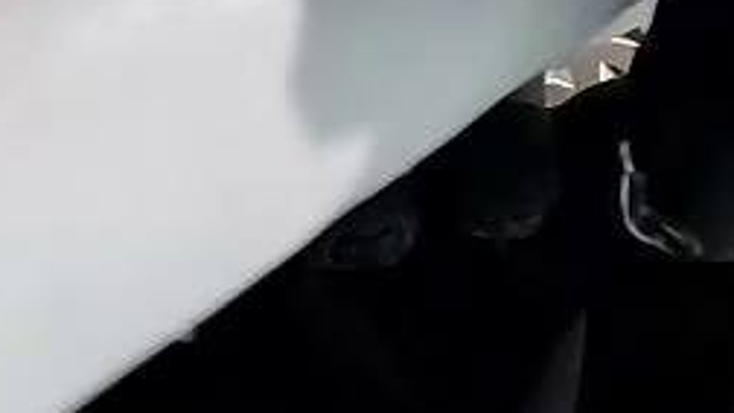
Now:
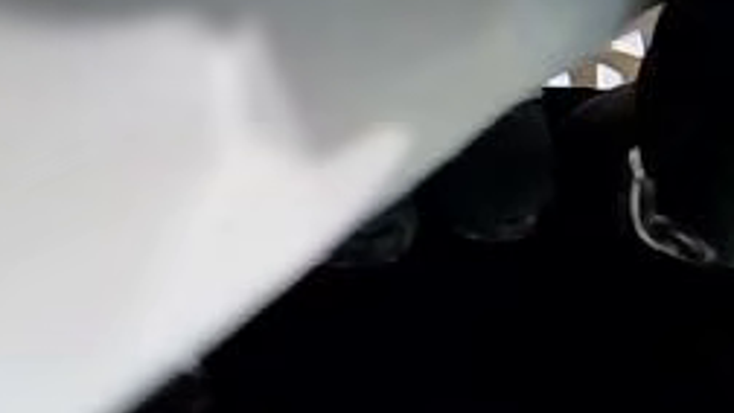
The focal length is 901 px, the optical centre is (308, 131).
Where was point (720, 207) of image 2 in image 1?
on the gripper
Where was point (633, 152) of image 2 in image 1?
on the gripper
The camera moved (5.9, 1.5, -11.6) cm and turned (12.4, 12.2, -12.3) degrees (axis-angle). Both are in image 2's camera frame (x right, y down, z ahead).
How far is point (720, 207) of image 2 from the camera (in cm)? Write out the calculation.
Same point in image 1: it moves with the camera, so can't triangulate
Depth ≈ 9.9 cm
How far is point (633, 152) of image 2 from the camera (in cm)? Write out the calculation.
Same point in image 1: it moves with the camera, so can't triangulate
Depth ≈ 10.5 cm
